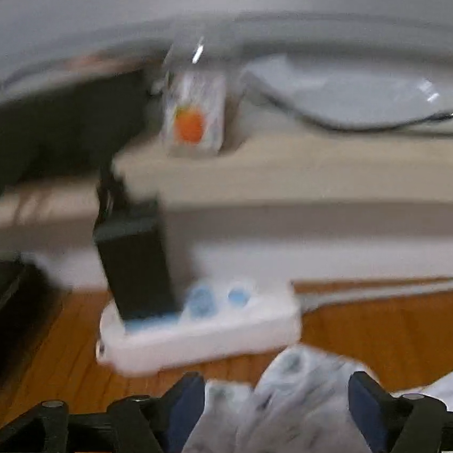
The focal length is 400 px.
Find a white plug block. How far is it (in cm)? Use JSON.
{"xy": [225, 319], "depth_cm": 24.0}
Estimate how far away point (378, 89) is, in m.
0.285
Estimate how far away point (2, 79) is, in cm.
26.7
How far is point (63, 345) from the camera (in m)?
0.257
